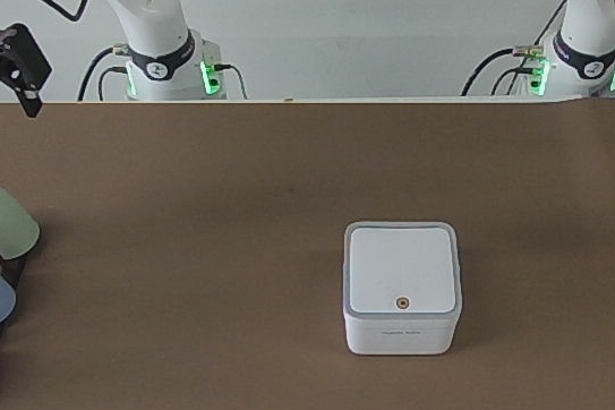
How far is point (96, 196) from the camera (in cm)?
110.9
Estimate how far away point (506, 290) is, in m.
1.023
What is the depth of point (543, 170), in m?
1.166
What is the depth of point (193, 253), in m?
1.051
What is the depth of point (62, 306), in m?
0.994
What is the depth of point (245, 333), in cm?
97.3
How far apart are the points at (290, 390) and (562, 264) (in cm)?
44.5
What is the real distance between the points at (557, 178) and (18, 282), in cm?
84.5
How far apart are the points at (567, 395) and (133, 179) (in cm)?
75.2
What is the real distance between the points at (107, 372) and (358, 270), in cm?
37.0
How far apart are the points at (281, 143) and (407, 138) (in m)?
0.216
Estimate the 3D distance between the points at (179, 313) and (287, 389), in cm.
19.9
